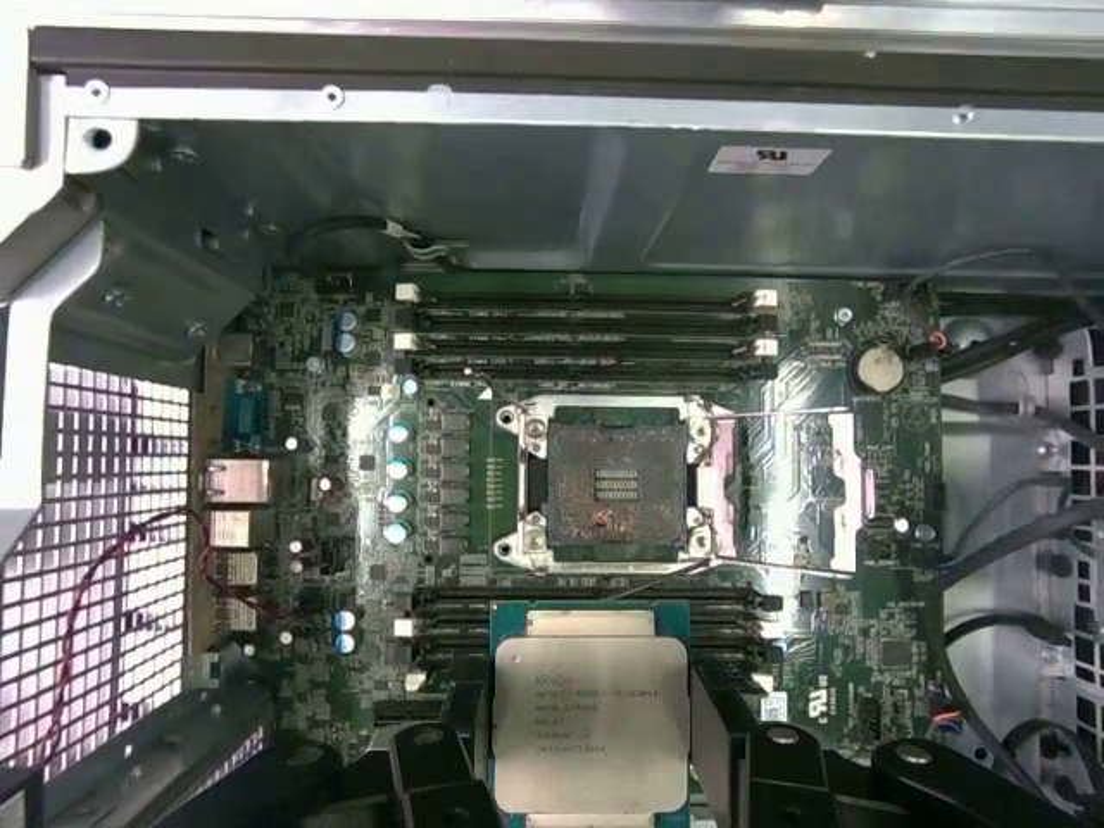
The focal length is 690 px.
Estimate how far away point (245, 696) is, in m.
0.272
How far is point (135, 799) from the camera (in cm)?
19.5
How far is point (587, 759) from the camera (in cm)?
14.8
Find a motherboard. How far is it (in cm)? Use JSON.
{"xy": [451, 444], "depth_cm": 28.6}
